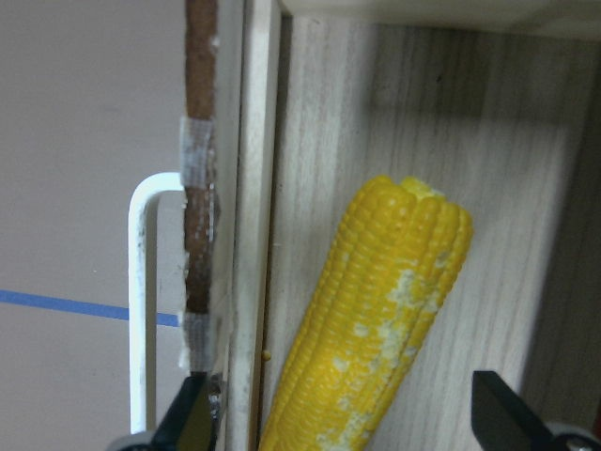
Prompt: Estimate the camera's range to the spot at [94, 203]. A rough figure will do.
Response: ~33 cm

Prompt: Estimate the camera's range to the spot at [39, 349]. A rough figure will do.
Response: ~35 cm

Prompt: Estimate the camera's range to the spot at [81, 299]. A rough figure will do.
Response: ~34 cm

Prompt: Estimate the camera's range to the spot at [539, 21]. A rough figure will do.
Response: ~18 cm

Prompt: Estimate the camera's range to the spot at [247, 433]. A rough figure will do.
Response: ~20 cm

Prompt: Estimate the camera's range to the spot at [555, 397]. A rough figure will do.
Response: ~24 cm

